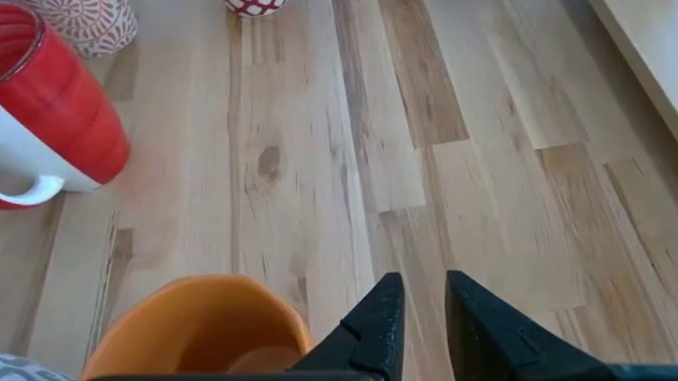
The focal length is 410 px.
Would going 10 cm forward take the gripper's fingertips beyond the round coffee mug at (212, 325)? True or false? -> True
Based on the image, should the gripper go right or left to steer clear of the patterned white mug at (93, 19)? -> Right
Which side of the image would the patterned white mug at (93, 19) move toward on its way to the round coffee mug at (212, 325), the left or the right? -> Right
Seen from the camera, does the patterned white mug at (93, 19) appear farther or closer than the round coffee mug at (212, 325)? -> Farther
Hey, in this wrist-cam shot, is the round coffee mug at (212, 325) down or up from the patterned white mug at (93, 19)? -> Down
